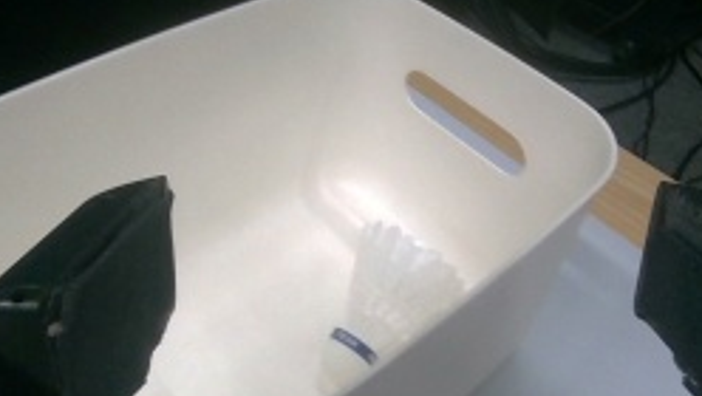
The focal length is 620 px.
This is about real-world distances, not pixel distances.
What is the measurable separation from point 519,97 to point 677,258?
0.203 meters

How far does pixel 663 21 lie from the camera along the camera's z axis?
4.783ft

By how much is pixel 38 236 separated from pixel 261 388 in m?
0.135

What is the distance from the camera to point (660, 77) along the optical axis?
1.588 m

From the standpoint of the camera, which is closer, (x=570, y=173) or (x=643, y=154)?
(x=570, y=173)

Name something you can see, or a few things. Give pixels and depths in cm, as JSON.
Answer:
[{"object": "shuttlecock", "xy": [383, 298], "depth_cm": 36.0}]

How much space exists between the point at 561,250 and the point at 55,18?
1.126m

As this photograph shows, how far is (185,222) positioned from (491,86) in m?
0.189

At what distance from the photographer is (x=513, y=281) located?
0.709 ft

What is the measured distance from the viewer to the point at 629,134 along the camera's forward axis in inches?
56.92

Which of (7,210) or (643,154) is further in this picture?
(643,154)

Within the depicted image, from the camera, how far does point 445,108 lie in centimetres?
50.4

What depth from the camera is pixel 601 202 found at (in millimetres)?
448

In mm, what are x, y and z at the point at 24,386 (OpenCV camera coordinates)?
(-34, 19, 63)

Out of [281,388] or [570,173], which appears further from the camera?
[281,388]

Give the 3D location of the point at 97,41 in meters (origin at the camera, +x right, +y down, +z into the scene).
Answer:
(-0.498, -0.309, 1.191)

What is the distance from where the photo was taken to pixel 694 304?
0.085m

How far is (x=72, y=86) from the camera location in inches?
10.29
